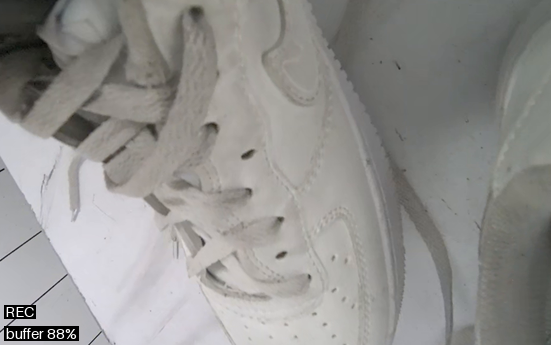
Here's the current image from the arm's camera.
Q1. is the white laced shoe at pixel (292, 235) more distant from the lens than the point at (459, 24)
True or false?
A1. false

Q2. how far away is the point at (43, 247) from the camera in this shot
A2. 48.6 cm

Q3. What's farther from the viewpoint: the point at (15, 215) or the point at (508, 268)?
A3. the point at (15, 215)

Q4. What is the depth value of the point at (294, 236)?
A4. 13.7 cm

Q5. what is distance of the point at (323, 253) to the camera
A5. 14.2 cm

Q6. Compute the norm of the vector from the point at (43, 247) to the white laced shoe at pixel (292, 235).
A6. 45.5 cm

